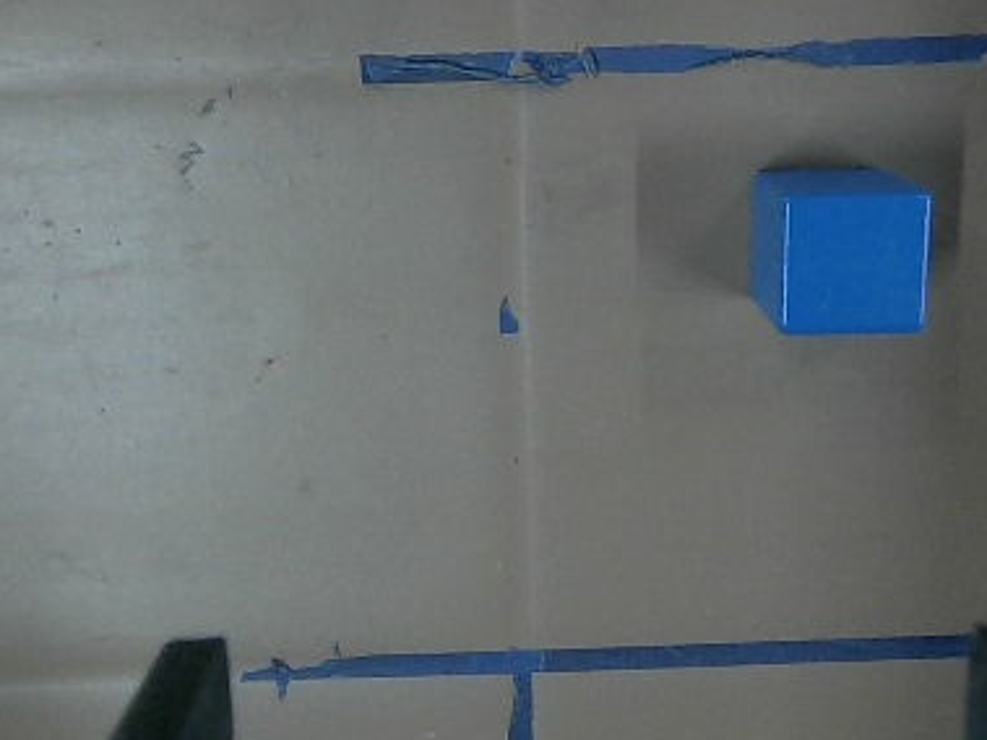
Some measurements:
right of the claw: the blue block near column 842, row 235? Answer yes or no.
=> yes
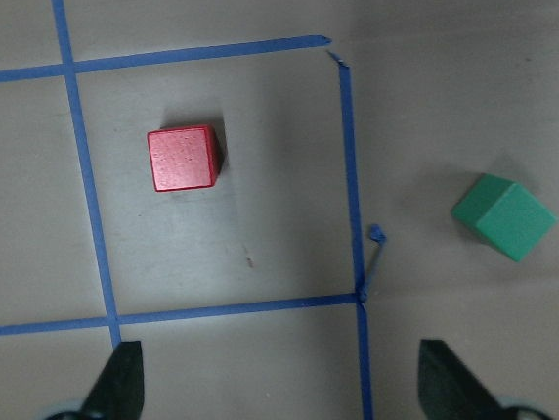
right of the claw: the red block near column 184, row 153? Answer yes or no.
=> no
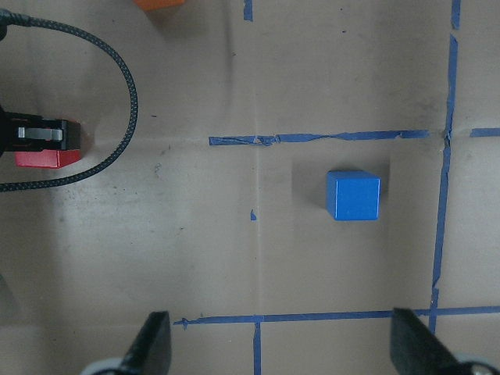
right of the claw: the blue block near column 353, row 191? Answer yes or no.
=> yes
